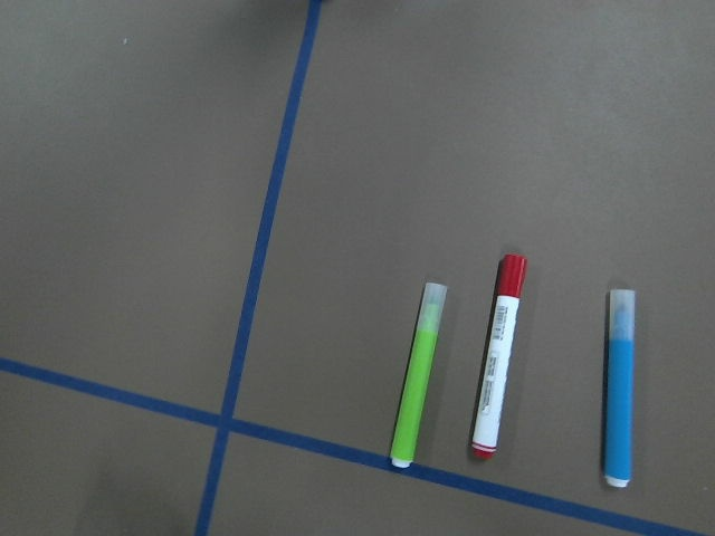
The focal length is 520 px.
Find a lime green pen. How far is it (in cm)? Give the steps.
Location: (436, 293)
Opposite edges: (399, 467), (435, 283)
Size in pixels = √((435 - 399)² + (467 - 283)²) = 187 px
True size ≈ 13.2 cm
Distance from the camera = focal length × true size / size in pixels = 520 × 13.2 / 187 = 36.7 cm
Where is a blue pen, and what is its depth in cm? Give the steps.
Location: (621, 324)
Opposite edges: (616, 486), (624, 289)
Size in pixels = √((624 - 616)² + (486 - 289)²) = 197 px
True size ≈ 13.1 cm
Distance from the camera = focal length × true size / size in pixels = 520 × 13.1 / 197 = 34.6 cm
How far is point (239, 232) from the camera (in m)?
0.41
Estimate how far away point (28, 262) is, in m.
0.43
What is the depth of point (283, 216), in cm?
40.7
